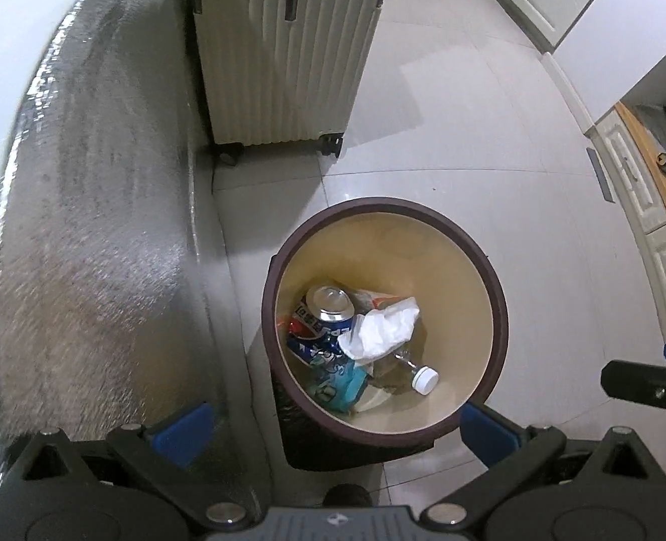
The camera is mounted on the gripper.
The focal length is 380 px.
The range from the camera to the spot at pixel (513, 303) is 0.941 m.
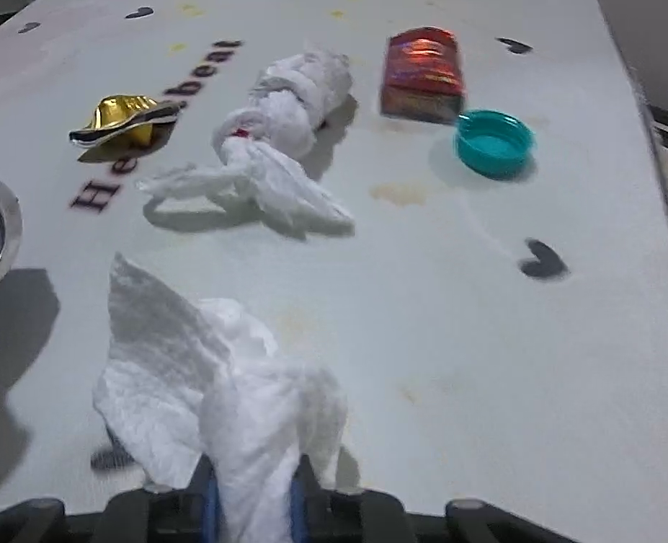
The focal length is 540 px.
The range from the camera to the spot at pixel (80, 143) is 0.320 m.
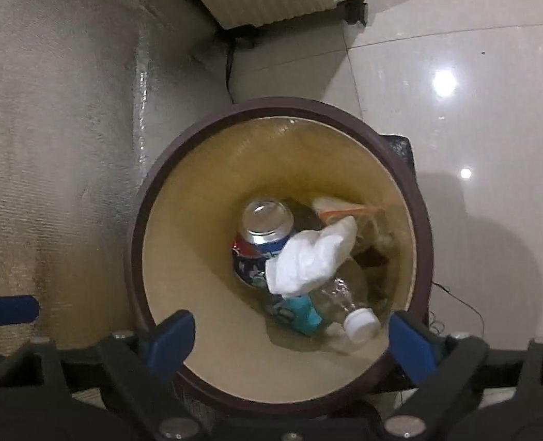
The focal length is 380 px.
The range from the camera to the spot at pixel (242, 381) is 0.311 m.
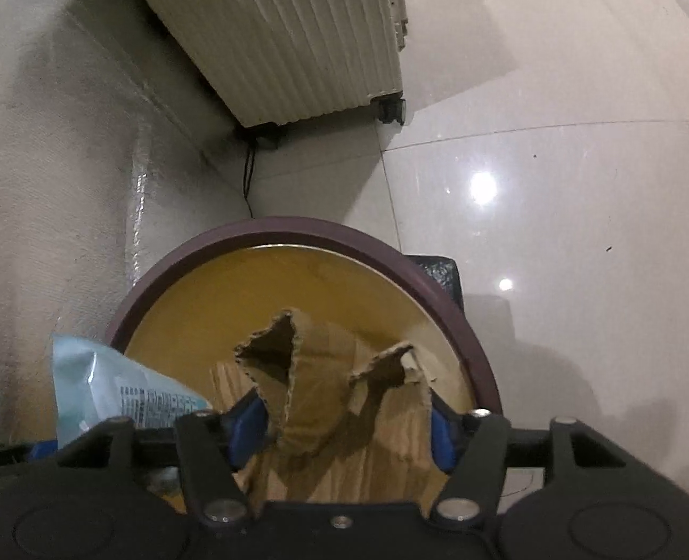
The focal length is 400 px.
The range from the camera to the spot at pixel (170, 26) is 0.481 m.
